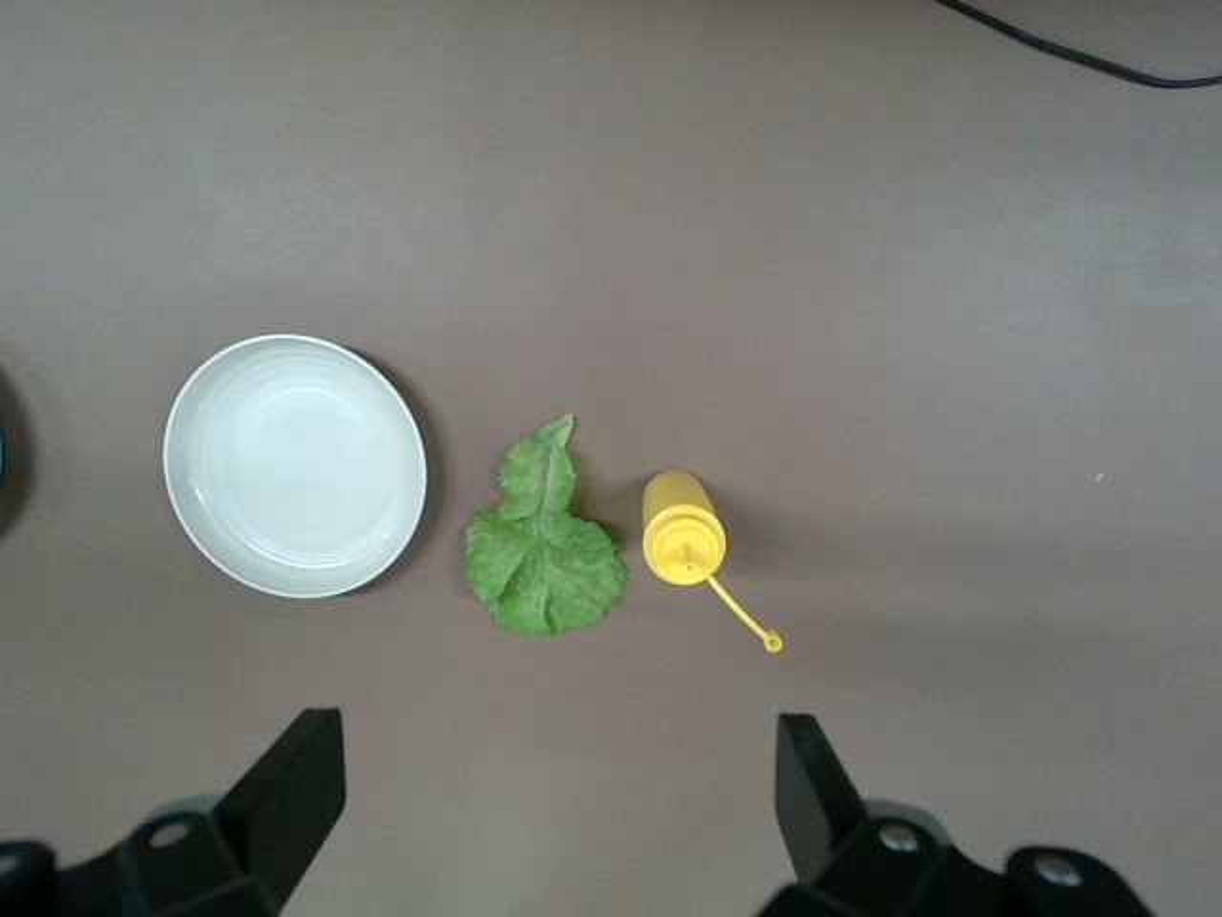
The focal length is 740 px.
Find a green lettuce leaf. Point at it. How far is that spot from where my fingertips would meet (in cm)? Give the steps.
Where the fingertips would meet: at (566, 730), depth ≈ 16.4 cm
Green lettuce leaf: at (545, 568), depth ≈ 56.2 cm
Ahead = object depth - fingertip depth = 56.2 - 16.4 = 39.8 cm
Right of the fingertips ≈ -4.3 cm
Down from the fingertips ≈ 2.1 cm
Distance = √(ahead² + right² + down²) = √(39.8² + (-4.3)² + 2.1²) = 40.1 cm
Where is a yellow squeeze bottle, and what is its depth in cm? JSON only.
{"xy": [684, 535], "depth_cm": 41.3}
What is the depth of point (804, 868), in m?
0.126
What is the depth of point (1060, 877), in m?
0.093
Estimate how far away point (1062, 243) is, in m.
0.523
